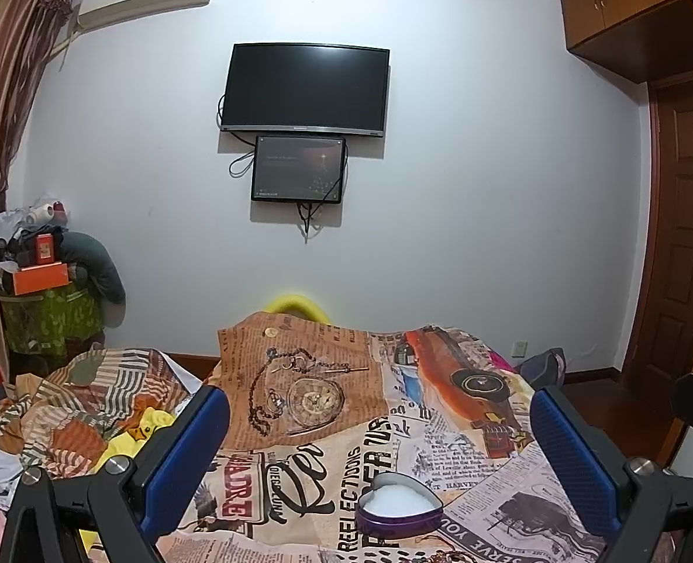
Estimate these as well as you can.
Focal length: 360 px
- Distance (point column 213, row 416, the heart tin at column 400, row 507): 36.0cm
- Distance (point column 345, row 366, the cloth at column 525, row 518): 56.8cm
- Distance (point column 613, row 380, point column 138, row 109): 326.7cm
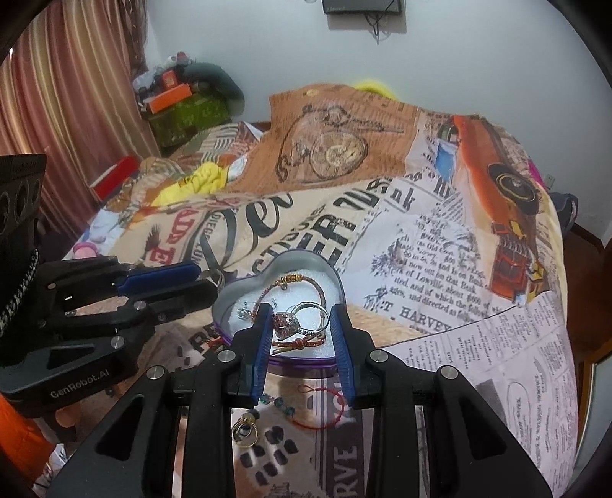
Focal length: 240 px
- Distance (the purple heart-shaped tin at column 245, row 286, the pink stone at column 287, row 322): 4.5cm
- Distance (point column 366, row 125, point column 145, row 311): 54.7cm
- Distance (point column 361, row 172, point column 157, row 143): 173.2cm
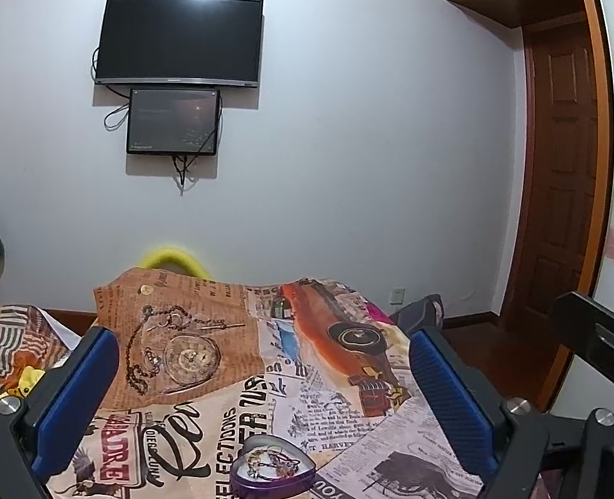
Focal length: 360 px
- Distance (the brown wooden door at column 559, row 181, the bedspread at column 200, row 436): 217.8cm
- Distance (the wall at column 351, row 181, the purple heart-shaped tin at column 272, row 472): 152.3cm
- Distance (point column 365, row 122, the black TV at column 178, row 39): 97.7cm
